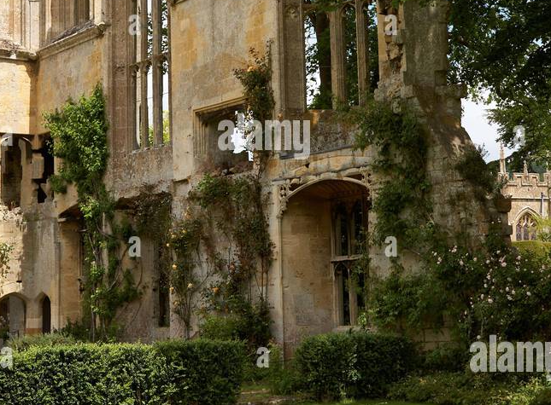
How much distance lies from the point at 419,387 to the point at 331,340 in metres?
1.27

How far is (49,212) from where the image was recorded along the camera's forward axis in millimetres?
24534

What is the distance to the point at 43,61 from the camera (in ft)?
84.2

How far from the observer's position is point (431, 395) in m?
13.0

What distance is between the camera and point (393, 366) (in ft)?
45.4

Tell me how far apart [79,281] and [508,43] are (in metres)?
12.2

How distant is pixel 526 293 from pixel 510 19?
16.1 feet

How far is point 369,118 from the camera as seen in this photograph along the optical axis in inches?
611

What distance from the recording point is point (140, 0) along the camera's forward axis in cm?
2285

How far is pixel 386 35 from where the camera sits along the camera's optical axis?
1559 cm

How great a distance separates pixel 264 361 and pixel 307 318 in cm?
108

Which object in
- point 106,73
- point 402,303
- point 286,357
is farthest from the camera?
point 106,73

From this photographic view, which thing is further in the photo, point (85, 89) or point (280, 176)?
point (85, 89)

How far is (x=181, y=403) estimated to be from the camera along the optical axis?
1248 centimetres

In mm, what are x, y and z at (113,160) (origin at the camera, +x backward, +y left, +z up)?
(-22571, 3535, 912)

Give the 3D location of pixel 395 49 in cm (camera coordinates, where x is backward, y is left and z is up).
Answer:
(-1545, -179, 228)

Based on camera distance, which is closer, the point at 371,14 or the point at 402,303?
the point at 402,303

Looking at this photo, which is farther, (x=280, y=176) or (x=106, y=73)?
(x=106, y=73)

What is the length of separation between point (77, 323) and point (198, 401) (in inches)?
448

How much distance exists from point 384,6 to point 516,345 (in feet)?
18.8

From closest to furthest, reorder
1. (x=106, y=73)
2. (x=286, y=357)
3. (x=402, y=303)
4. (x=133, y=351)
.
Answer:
1. (x=133, y=351)
2. (x=402, y=303)
3. (x=286, y=357)
4. (x=106, y=73)

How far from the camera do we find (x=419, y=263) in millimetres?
14800

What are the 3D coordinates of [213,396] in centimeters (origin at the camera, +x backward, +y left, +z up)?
(-1267, 75, -235)
